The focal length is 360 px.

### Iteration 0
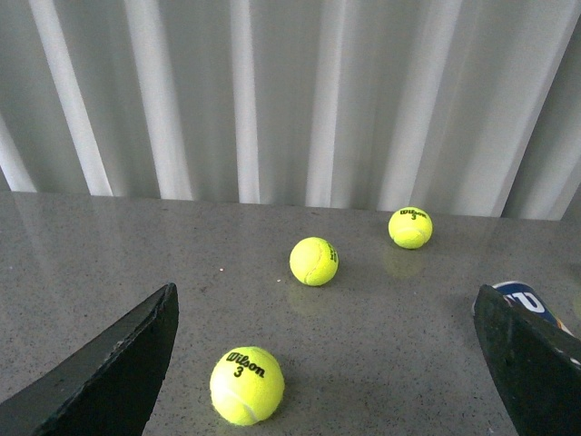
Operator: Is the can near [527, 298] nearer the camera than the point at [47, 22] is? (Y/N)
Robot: Y
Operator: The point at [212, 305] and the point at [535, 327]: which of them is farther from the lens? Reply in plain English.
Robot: The farther one is the point at [212, 305].
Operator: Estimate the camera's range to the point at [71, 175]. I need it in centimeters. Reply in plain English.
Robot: Around 71.1 centimeters.
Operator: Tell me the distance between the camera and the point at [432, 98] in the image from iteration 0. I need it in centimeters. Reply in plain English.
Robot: It's 58.3 centimeters away.

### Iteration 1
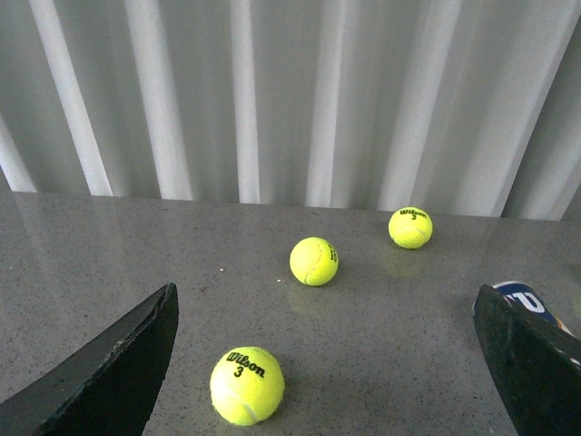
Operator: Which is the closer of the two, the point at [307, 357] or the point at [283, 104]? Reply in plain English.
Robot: That's the point at [307, 357].
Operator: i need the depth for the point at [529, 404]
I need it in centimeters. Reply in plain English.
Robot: I'd say 8.0 centimeters.
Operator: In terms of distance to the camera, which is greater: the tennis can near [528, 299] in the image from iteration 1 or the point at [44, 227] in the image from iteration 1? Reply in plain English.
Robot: The point at [44, 227] in the image from iteration 1, by depth.

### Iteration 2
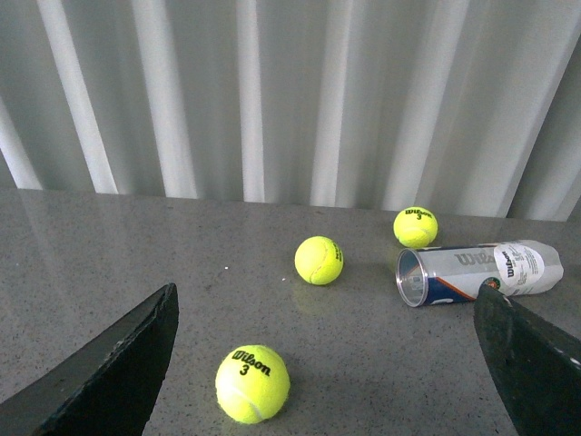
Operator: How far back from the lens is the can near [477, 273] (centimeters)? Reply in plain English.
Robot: About 44.8 centimeters from the camera.

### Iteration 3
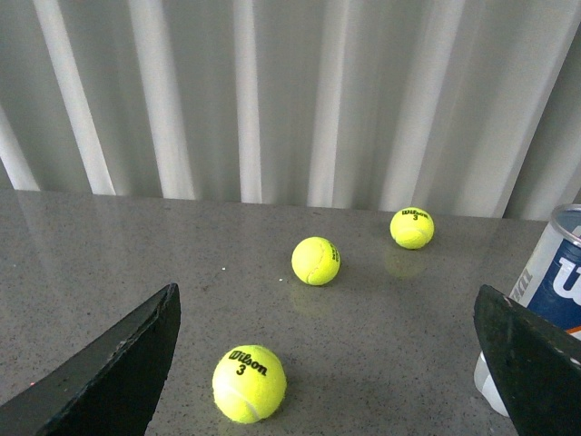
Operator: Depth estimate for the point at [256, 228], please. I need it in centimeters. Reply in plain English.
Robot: It's about 63.3 centimeters away.
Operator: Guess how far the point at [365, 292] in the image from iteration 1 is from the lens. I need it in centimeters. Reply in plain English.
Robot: That's 50.4 centimeters.
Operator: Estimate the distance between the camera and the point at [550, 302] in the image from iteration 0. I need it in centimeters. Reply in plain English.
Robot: Somewhere near 50.6 centimeters.
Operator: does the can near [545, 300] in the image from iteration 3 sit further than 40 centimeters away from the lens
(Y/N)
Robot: N
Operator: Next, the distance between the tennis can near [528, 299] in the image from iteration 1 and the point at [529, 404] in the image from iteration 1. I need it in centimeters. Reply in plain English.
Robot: My estimate is 37.9 centimeters.
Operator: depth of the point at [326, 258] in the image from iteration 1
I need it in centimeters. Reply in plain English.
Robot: Depth: 47.7 centimeters.
